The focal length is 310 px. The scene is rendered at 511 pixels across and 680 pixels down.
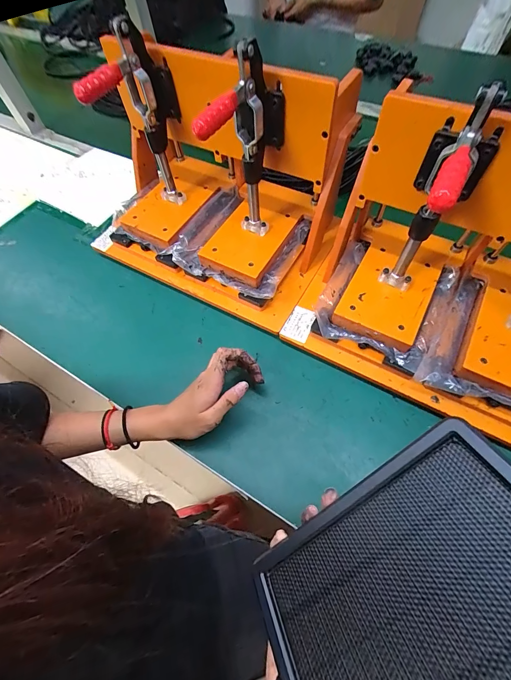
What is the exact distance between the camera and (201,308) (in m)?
0.497

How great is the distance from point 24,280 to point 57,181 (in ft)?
0.950

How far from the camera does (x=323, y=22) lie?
1.021 m

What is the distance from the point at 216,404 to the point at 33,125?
3.044ft

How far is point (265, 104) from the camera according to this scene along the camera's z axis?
12.93 inches

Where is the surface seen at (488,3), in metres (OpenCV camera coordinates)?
(1.033, -1.492, 1.376)

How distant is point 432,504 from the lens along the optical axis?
0.555ft

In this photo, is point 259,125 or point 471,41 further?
point 471,41

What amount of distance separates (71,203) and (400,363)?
80.9cm

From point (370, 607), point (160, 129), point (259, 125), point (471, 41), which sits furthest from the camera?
point (471, 41)

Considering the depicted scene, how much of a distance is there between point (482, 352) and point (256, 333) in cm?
28.6

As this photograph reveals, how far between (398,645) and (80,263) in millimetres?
639

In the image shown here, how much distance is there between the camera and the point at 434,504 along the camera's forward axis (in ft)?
0.554

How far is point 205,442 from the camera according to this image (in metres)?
0.407

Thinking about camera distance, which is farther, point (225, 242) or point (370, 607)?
point (225, 242)

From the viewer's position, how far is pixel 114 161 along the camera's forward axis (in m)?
0.686

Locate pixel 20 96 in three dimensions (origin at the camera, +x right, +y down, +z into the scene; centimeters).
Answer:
(-57.9, -60.1, 76.6)

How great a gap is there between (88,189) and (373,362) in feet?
2.388

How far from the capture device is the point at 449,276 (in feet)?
1.397

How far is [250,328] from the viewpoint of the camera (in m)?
0.471

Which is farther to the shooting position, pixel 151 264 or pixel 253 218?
pixel 151 264

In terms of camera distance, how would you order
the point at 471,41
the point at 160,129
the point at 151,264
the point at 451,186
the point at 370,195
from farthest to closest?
1. the point at 471,41
2. the point at 151,264
3. the point at 160,129
4. the point at 370,195
5. the point at 451,186

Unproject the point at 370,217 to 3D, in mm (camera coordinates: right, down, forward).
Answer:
(173, -184, 468)
